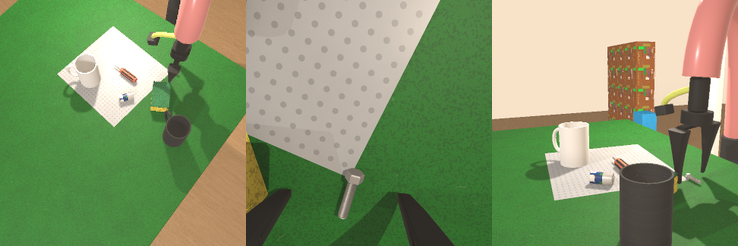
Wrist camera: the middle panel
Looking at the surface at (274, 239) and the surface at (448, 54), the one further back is the surface at (274, 239).
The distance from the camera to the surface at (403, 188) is 15.2 cm.
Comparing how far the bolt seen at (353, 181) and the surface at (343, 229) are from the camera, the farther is the surface at (343, 229).
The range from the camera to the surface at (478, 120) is 14.2 cm.
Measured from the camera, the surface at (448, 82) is 13.5 cm away.
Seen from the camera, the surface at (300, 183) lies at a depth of 14.7 cm.
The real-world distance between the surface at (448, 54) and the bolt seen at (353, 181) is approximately 11.3 cm.
